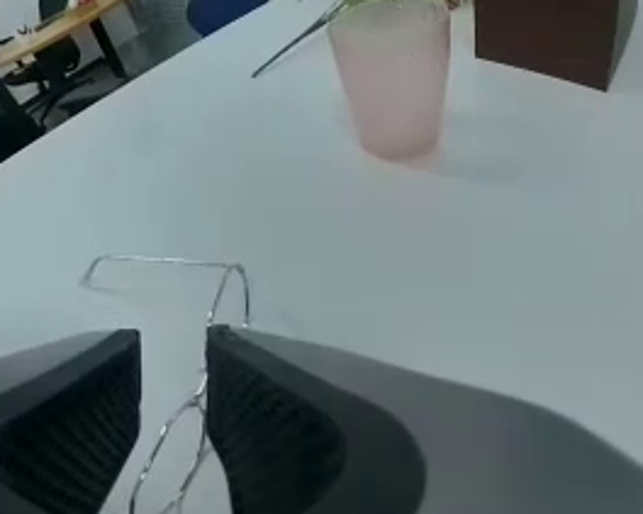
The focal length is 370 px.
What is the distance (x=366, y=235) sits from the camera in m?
0.237

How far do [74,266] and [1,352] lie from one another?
8.6 centimetres

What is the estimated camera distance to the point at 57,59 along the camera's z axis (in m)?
1.445

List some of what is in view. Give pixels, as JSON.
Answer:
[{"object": "glasses", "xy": [164, 459]}]

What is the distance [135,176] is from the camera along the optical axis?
30.8 cm

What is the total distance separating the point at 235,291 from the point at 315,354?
0.421 feet

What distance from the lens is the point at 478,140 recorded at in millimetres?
269

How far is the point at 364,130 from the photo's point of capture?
10.38 inches

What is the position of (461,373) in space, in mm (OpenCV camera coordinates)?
(65, 54, 181)

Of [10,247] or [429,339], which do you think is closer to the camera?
[429,339]

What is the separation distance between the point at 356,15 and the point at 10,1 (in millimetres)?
2869

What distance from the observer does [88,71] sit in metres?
2.048

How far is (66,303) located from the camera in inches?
8.89

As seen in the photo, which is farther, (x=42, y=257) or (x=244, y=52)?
(x=244, y=52)

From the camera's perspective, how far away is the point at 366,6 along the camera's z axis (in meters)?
0.228

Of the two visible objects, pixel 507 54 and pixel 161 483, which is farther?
pixel 507 54

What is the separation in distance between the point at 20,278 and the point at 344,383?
291 mm

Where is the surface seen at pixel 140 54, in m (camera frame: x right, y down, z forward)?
(-1.094, -1.277, 1.905)
